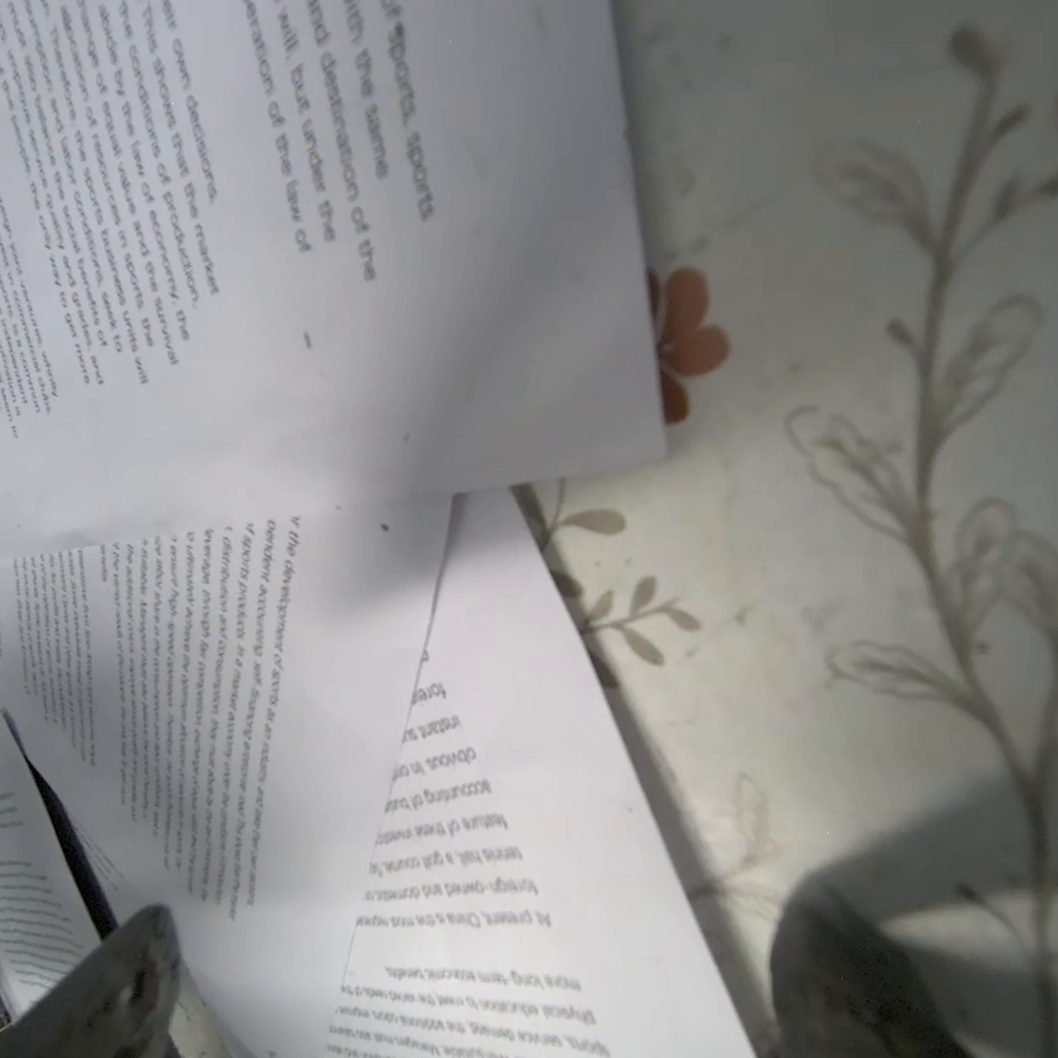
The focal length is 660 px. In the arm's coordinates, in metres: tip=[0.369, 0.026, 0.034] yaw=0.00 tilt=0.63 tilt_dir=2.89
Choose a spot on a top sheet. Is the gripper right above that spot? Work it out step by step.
Top sheet: at (235, 257)
Spot straight below the gripper: (556, 836)
Gap right in the picture ~ -0.067 m
Gap up in the picture ~ 0.090 m
Picture right, in the arm's axes = (cos(yaw), sin(yaw)) = (cos(0.00), sin(0.00)) = (1.000, 0.000)
Picture up, in the arm's axes = (-sin(yaw), cos(yaw)) = (0.000, 1.000)
Move = gap right * picture right + gap up * picture up = -0.067 * (1.000, 0.000) + 0.090 * (0.000, 1.000) = (-0.067, 0.090) m
New position = tip + move = (0.369, 0.026) + (-0.067, 0.090) = (0.302, 0.116) m
Distance to move = sqrt((-0.067)**2 + 0.090**2) = 0.112 m
Lined up (within 0.02 m)? 0.112 >= 0.02, so no
